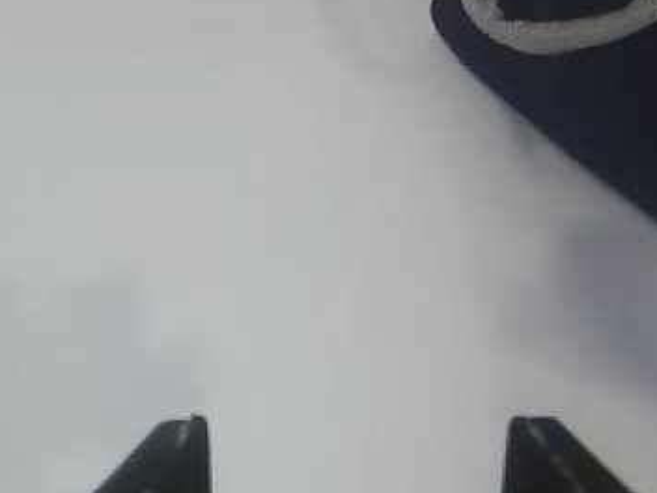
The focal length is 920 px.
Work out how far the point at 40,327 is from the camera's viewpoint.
15 inches.

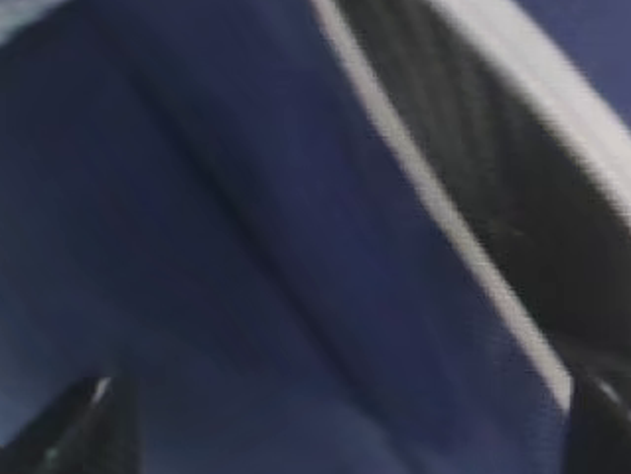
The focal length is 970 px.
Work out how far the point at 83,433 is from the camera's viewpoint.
4 inches.

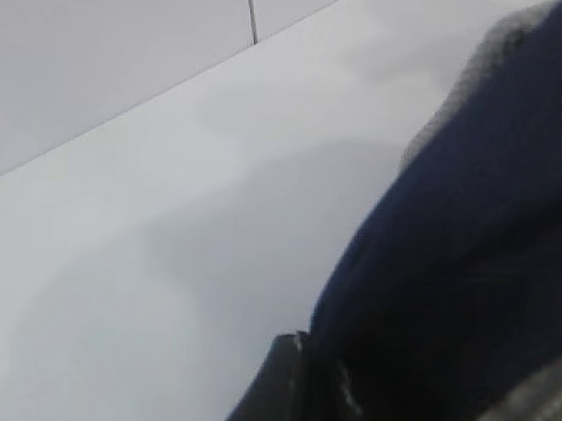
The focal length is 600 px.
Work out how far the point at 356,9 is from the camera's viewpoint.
18 inches.

